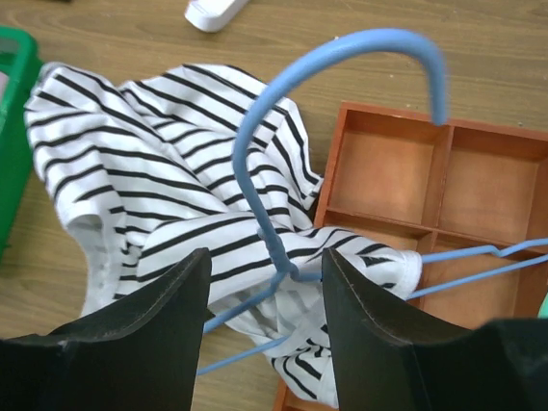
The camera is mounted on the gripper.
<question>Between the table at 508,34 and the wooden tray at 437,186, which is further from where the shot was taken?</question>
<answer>The table sits farther back.</answer>
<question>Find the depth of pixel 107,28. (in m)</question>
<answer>Roughly 0.410 m.</answer>
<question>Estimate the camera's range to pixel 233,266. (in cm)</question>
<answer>Roughly 25.8 cm.</answer>
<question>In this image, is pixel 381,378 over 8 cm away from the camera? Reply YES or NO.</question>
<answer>NO</answer>
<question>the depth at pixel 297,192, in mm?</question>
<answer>Pixel 297,192 sits about 306 mm away.</answer>
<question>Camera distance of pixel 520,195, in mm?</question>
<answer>Depth: 316 mm.</answer>
